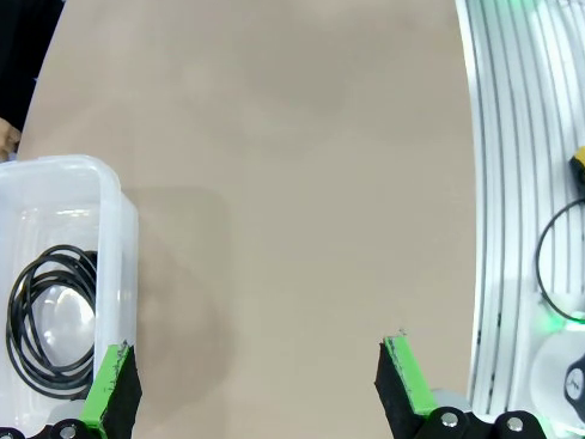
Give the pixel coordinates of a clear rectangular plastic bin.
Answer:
(117, 258)

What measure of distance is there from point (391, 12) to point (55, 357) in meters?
0.609

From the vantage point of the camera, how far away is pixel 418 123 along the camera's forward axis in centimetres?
48.4

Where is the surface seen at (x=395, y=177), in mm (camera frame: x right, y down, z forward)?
(115, -47, 472)

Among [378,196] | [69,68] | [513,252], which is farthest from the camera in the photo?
[513,252]

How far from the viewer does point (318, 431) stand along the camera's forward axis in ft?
1.369

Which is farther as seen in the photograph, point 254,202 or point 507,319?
point 507,319

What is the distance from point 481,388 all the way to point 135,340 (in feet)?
1.532

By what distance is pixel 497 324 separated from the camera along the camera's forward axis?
56.4cm

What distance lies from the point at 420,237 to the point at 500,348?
25.2cm

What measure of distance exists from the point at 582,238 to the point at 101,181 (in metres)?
0.672

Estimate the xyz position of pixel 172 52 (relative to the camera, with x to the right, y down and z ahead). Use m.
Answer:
(-0.156, -0.225, 0.534)

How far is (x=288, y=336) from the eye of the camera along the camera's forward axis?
0.443 meters

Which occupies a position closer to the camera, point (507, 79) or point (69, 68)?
point (69, 68)

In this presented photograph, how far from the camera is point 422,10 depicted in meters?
0.520

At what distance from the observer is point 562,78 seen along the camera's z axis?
0.642m

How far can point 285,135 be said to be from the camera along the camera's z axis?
1.619 ft

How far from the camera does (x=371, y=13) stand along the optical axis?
1.718ft
